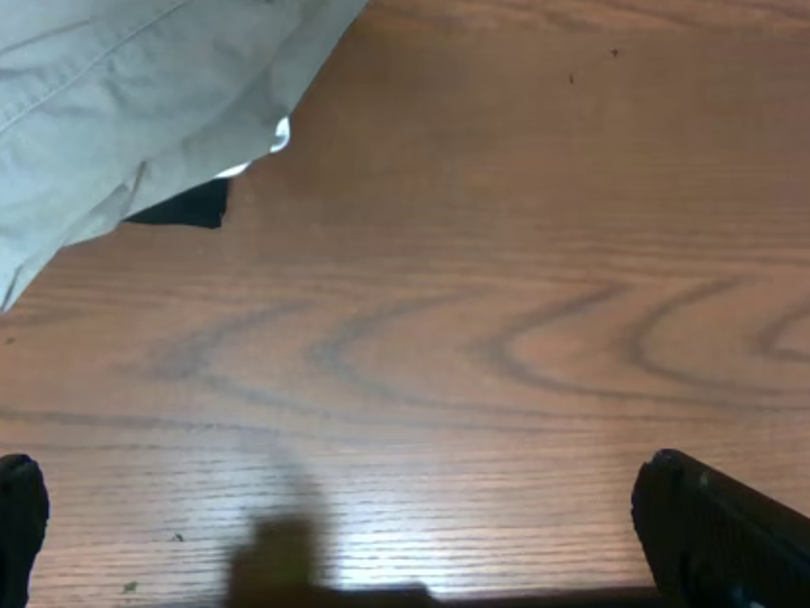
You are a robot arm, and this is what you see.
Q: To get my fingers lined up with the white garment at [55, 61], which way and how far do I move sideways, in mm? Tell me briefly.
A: Best guess: 127 mm left.
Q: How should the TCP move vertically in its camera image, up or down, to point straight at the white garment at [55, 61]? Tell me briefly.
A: Needs to go up.
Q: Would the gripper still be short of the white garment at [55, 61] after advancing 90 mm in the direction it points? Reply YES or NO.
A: YES
